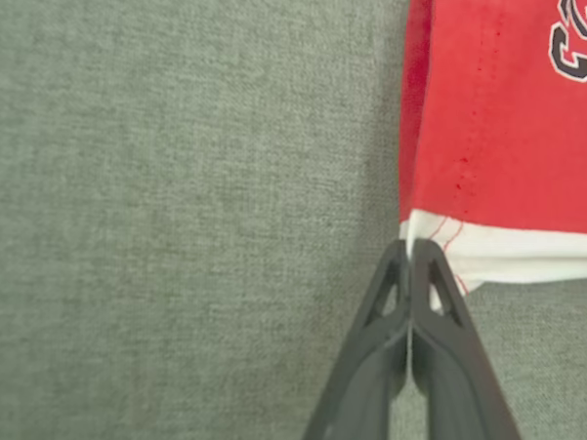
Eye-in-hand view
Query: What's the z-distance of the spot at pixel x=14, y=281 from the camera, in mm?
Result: Around 94 millimeters.
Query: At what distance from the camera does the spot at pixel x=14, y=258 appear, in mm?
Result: Around 94 millimeters.
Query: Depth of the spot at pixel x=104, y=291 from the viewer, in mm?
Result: Around 96 millimeters.
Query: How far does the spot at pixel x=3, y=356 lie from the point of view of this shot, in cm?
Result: Around 9.2 centimeters.
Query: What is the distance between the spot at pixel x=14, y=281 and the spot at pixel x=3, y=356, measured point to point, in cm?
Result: Around 1.3 centimeters.
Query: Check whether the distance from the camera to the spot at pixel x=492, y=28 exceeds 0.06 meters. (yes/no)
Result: Yes.
